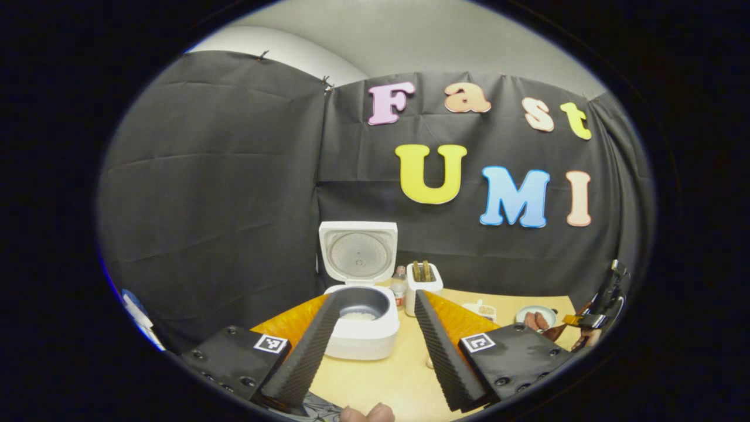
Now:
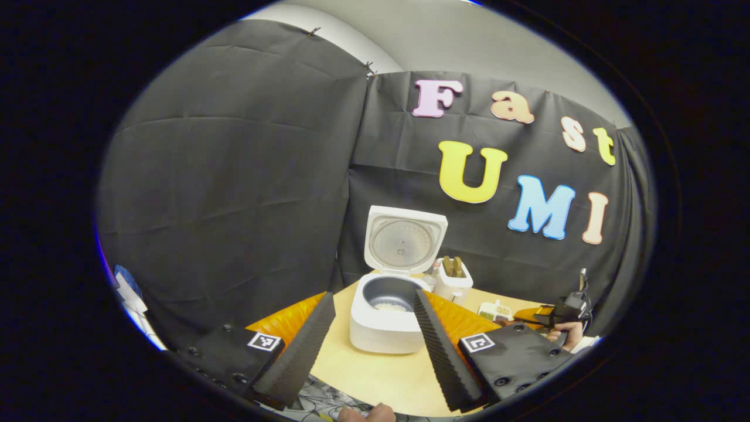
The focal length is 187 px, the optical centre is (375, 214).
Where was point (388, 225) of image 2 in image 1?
[340, 238]
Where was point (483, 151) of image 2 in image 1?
[440, 149]
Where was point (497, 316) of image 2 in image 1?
[482, 316]
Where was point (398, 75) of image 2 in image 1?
[353, 86]
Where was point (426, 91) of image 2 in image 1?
[379, 98]
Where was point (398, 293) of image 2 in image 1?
[366, 302]
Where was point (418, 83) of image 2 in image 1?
[371, 91]
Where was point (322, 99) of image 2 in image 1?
[279, 122]
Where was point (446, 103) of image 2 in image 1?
[400, 106]
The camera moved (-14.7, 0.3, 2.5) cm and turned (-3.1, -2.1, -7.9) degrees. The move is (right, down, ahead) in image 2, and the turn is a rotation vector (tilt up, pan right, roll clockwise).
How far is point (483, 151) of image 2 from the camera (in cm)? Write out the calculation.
Same point in image 1: (440, 149)
Lens distortion: too large to triangulate
Estimated depth ~ 82.8 cm
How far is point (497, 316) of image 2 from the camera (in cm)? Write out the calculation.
Same point in image 1: (482, 316)
Lens distortion: too large to triangulate
Estimated depth ~ 55.9 cm
